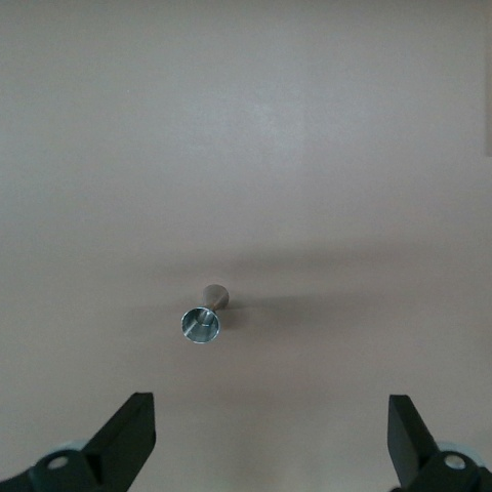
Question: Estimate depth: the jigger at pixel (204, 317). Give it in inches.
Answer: 20.2 inches

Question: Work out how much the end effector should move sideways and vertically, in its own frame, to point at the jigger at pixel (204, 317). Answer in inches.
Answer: 4.4 inches to the left; 2.1 inches down

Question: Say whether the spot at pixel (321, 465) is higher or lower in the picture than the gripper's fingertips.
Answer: lower

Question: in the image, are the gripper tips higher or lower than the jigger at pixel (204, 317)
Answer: lower

